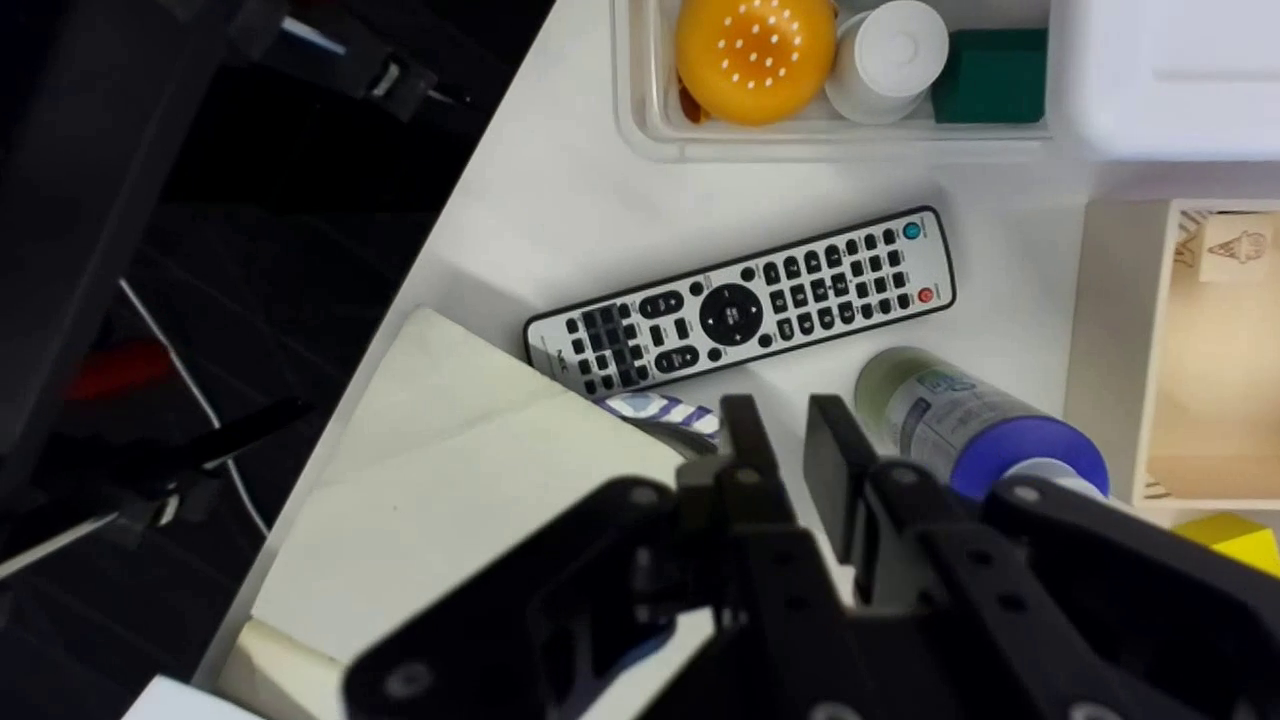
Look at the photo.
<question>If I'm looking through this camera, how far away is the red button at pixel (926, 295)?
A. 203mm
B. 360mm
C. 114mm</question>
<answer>B.</answer>
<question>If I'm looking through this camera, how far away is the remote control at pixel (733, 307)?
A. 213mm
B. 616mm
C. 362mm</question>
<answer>C.</answer>
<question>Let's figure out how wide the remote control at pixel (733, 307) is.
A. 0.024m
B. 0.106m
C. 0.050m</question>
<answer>C.</answer>
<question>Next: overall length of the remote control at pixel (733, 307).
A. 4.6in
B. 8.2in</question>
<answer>B.</answer>
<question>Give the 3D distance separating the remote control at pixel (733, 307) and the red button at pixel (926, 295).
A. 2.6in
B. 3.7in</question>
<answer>B.</answer>
